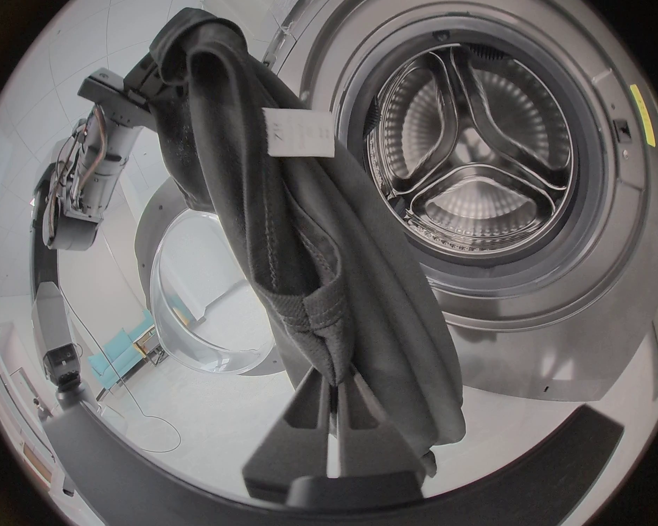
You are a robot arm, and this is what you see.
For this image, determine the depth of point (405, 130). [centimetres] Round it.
40 centimetres
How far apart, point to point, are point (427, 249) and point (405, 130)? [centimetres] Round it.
35 centimetres
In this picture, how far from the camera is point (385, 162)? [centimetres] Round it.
49 centimetres
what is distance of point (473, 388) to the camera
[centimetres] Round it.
30 centimetres
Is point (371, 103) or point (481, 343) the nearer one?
point (371, 103)
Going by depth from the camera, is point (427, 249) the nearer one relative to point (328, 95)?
no
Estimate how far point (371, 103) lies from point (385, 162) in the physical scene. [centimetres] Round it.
32 centimetres
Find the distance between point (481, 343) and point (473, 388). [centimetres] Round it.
20 centimetres
